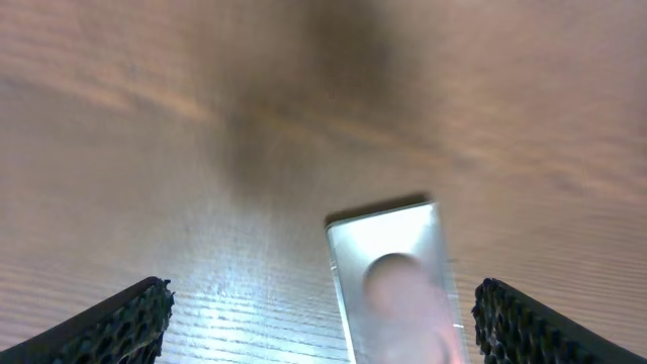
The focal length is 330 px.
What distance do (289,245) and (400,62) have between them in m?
0.151

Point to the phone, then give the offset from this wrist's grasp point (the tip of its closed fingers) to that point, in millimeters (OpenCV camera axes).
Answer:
[394, 288], offset (47, 37, 124)

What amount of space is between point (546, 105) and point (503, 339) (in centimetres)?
22.9

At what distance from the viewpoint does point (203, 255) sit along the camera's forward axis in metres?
0.212

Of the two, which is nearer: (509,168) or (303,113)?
(303,113)

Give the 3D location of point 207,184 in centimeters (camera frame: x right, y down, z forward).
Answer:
(-7.7, 0.2, 21.4)

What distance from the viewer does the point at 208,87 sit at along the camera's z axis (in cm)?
21.6

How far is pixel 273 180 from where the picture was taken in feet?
0.721

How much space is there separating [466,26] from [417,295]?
19.9cm

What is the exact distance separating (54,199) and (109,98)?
71mm

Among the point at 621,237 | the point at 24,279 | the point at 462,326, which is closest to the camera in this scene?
the point at 24,279

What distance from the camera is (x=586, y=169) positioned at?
0.254 meters

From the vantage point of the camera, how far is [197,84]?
0.215m

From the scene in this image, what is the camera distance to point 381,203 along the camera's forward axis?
9.05 inches

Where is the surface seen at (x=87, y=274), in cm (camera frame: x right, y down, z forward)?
(-14.8, 5.7, 20.2)

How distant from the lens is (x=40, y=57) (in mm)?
202

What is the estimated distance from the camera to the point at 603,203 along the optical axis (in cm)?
25.5

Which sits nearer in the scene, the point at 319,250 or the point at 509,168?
the point at 319,250
